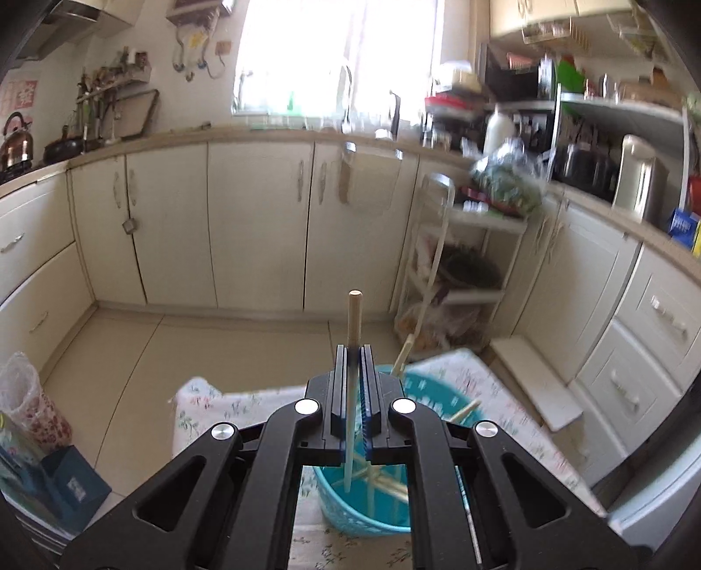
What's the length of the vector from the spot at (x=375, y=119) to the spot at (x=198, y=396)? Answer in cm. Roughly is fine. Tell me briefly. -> Straight-line distance, the spot at (x=375, y=119) to the spot at (x=198, y=396): 148 cm.
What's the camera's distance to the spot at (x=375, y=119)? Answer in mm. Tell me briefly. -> The spot at (x=375, y=119) is at a depth of 1272 mm.
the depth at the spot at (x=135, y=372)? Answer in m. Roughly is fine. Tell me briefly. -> Measured from the camera, the spot at (x=135, y=372) is 0.74 m away.
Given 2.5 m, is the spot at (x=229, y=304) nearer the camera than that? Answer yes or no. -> Yes.
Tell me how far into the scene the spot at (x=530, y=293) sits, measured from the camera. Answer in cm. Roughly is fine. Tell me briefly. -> Relative to the camera, the spot at (x=530, y=293) sits at a depth of 79 cm.
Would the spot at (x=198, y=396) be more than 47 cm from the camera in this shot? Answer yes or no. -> No.
